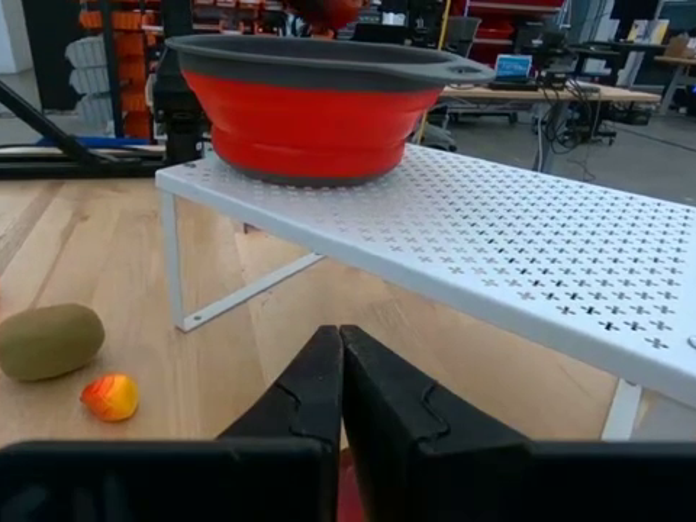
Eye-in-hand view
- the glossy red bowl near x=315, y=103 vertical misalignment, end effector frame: 5 centimetres up
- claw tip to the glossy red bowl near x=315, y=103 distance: 17 centimetres
